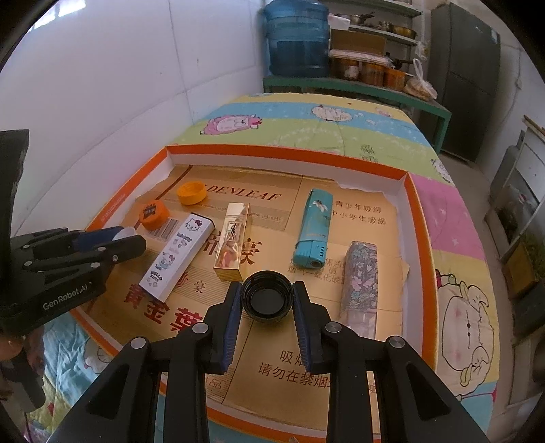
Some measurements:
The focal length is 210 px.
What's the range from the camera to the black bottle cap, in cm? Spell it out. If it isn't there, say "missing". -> Twelve centimetres.
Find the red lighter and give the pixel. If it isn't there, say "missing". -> missing
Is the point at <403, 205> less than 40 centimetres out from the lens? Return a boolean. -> True
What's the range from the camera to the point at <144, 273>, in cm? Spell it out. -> Sixteen centimetres.
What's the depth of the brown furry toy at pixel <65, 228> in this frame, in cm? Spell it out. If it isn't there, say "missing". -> missing
